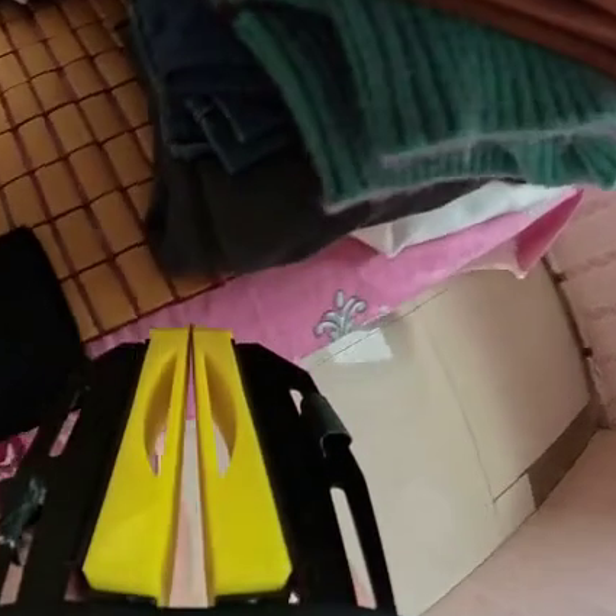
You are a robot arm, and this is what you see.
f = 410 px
Can you tell if the point at (16, 165) is closer to the camera than the point at (523, 416)?
Options: Yes | No
Answer: Yes
State how much farther from the camera the point at (200, 315) is than the point at (374, 141).
Options: 0.049 meters | 0.090 meters
Answer: 0.090 meters
Which is at less depth: the point at (438, 448) or the point at (106, 205)?
Options: the point at (106, 205) | the point at (438, 448)
Answer: the point at (106, 205)
Under 0.2 meters from the camera, the point at (263, 306)?
Options: Yes | No
Answer: No
Determine the distance from the point at (523, 416) to the point at (438, 448).
Options: 0.293 meters | 0.623 meters
Answer: 0.293 meters
